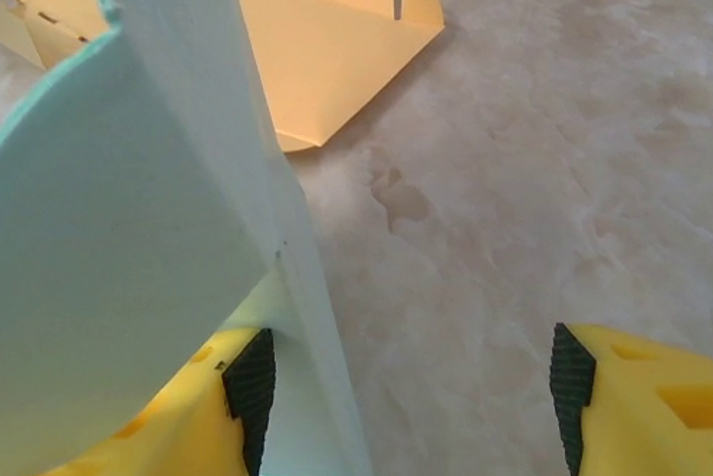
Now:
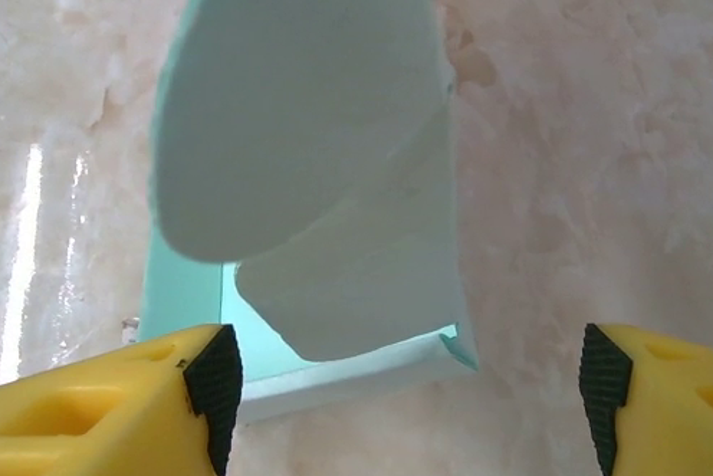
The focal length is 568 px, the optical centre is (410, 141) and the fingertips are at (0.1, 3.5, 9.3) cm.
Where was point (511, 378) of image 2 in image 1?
out of view
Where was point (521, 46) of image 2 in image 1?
[451, 174]
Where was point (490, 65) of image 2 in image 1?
[422, 197]
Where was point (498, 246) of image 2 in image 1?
[454, 392]
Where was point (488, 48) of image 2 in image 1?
[417, 181]
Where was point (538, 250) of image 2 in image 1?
[501, 390]
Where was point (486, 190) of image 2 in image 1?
[433, 330]
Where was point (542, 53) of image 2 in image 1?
[475, 177]
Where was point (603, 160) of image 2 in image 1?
[557, 273]
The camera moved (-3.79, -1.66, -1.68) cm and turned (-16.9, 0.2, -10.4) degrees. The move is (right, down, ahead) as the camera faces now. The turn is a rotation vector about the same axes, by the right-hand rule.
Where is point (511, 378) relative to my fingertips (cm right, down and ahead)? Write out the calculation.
In image 1: out of view, so can't triangulate
Depth ≈ 24.8 cm
Right of the camera ≈ 4.4 cm
Down from the camera ≈ 10.5 cm
From the fingertips = (right, down, depth) - fingertips = (4.4, 10.5, 24.8) - (0.1, 3.5, 9.3) = (4.3, 7.0, 15.5) cm
If I closed now, would that point be between the fingertips? no
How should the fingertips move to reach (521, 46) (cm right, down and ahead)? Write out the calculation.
In image 1: (451, 174)
Lens distortion: small
Without the rotation = (451, 174) rotated by (16.9, -0.2, 10.4) degrees = (459, 12)
Shift in x = 459 - 521 = -62 px
Pixels from centre = 459 - 410 = 49 px
Depth = (focal length · move right - pixels from centre · move ahead) / shift = (568 · (-3.79) - 49 · (-1.68)) / (-62) = (-2152.72 - (-82.32)) / (-62) = -2070.4 / (-62) = 33.4 cm
Right of the camera = (x - centre x) · depth / focal length = (521 - 410) · 33.4 / 568 = 6.5 cm
Down from the camera = (y - centre y) · depth / focal length = (46 - 141) · 33.4 / 568 = -5.6 cm
From the fingertips = (right, down, depth) - fingertips = (6.5, -5.6, 33.4) - (0.1, 3.5, 9.3) = (6.4, -9.1, 24.1) cm
If I closed now, would that point be between the fingertips? no
